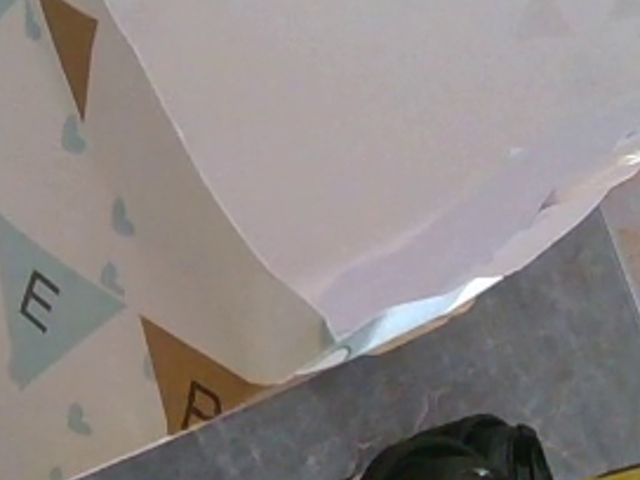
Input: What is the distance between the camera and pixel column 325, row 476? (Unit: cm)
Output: 44.5 cm
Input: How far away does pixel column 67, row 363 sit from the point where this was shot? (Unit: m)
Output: 0.088 m
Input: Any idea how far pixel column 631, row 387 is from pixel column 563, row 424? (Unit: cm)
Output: 12.0 cm
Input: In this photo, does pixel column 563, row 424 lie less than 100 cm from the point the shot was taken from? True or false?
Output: True
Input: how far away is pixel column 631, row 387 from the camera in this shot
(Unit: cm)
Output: 71.7 cm
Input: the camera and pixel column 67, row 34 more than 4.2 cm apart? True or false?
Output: True
